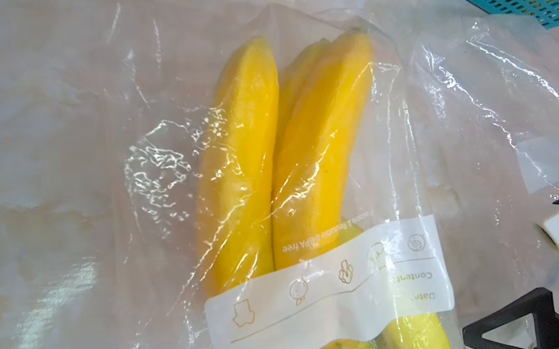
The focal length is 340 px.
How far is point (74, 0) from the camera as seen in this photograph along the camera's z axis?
0.792 ft

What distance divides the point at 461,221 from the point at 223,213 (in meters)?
0.294

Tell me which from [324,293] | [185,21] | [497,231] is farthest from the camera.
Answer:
[497,231]

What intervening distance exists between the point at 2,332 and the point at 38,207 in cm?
6.7

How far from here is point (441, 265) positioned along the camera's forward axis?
18.4 centimetres

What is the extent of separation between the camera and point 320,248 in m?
0.161

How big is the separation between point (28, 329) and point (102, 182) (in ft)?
0.292

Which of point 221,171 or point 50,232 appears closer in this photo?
point 221,171

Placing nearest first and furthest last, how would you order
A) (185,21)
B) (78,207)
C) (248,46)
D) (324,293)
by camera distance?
(324,293) → (248,46) → (78,207) → (185,21)

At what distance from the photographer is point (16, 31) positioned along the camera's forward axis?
0.222 metres

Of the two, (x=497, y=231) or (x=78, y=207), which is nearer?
(x=78, y=207)

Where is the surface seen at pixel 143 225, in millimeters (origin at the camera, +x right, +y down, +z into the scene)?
(-91, 32, 226)

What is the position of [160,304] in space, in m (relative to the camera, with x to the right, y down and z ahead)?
(-0.078, 0.081, 0.220)

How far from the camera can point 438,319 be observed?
0.615 ft

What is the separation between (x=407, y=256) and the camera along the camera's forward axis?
18.1 centimetres

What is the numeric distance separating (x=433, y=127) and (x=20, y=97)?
14.27 inches

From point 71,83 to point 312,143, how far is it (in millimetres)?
170

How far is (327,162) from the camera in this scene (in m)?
0.168

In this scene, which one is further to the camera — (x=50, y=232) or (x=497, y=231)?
(x=497, y=231)

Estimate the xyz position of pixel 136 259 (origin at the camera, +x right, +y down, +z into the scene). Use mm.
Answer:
(-94, 53, 220)

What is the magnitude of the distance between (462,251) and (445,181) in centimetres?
7.1

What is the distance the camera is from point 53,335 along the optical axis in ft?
0.632

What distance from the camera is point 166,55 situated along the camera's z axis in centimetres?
26.1
